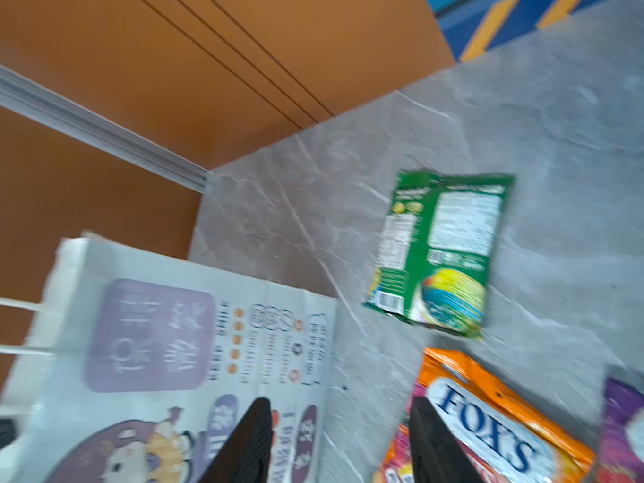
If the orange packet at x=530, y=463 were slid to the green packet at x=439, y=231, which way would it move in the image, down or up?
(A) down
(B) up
B
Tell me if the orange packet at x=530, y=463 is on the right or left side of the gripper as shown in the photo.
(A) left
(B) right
B
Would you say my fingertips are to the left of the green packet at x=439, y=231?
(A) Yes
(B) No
A
